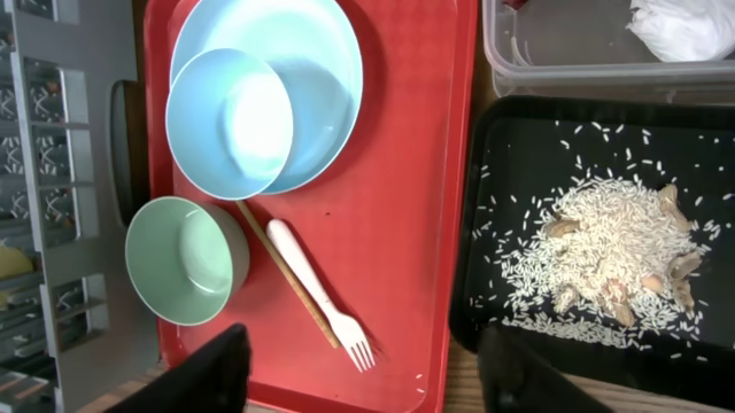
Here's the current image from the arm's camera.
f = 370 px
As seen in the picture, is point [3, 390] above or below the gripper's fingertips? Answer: Below
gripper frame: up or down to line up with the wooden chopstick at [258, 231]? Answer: Down
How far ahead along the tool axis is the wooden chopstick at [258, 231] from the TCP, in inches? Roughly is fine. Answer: About 9 inches
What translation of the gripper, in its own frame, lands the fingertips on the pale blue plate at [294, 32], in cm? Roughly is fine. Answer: Left 6 centimetres / up 7 centimetres / forward 27 centimetres
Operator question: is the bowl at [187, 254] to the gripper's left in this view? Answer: Yes
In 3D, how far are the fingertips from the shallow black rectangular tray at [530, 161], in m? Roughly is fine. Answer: About 0.23 metres
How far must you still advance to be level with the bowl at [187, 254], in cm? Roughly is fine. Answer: About 25 centimetres
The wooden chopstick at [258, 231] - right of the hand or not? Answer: No
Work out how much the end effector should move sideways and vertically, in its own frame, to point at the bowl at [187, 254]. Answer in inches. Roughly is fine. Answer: Left 7 inches / down 5 inches
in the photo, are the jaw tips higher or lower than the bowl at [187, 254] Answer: Lower
